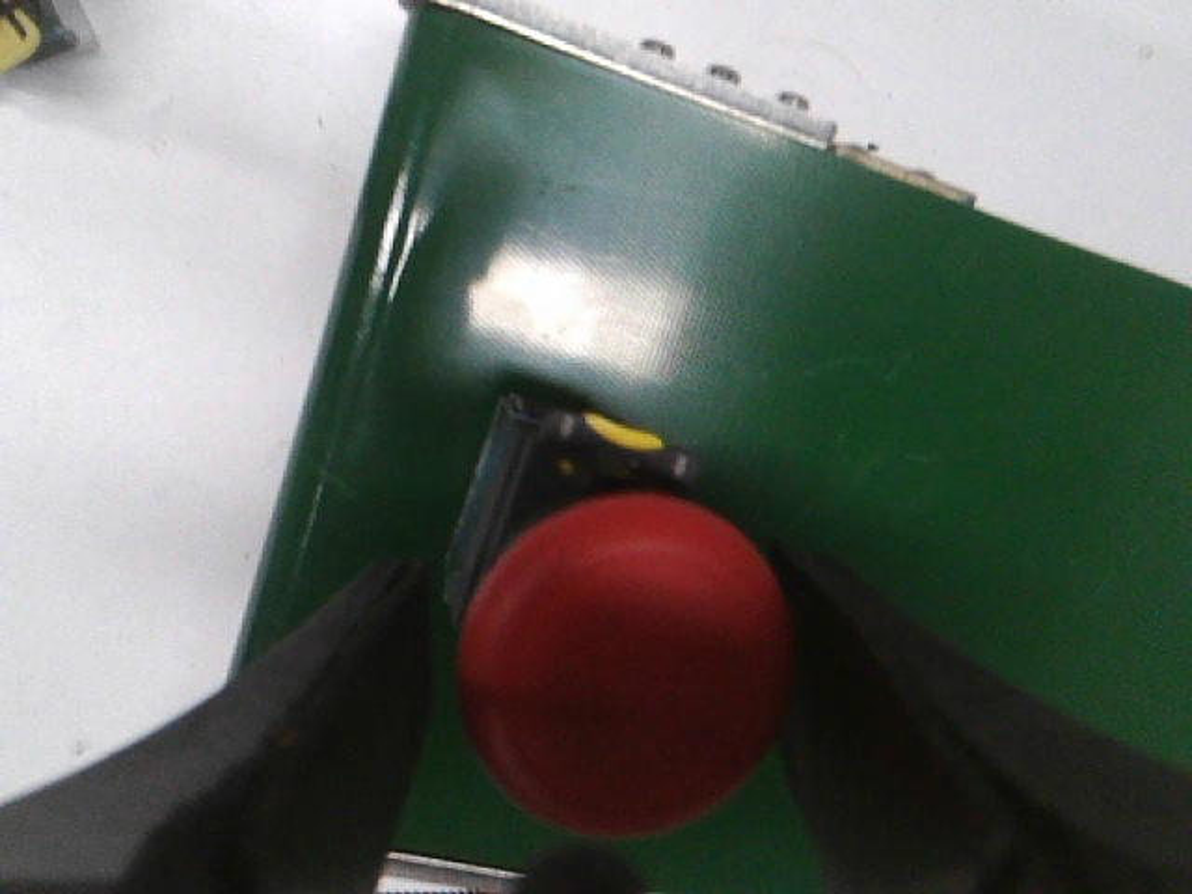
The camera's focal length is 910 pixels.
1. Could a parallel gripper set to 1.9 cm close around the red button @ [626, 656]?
no
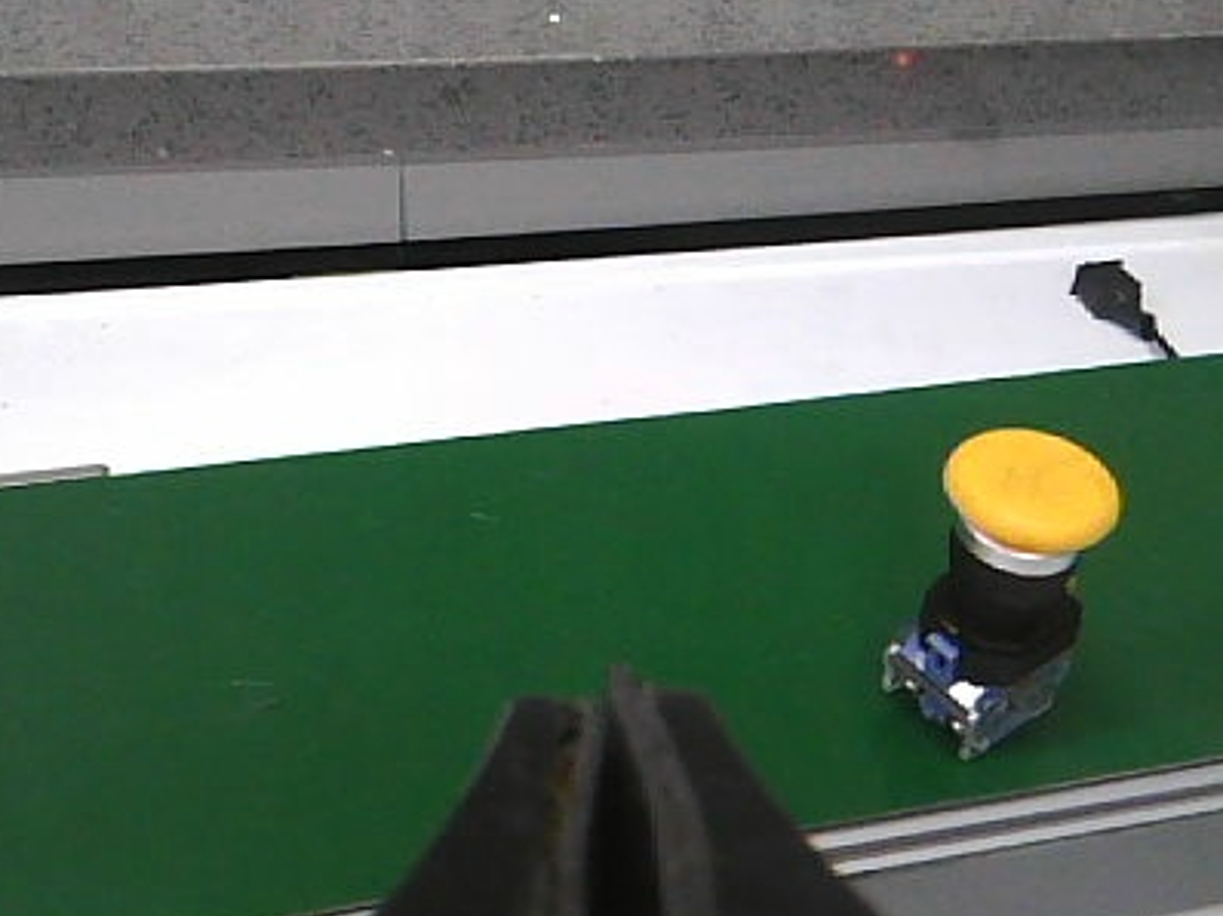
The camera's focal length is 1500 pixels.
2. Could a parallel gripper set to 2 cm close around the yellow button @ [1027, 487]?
no
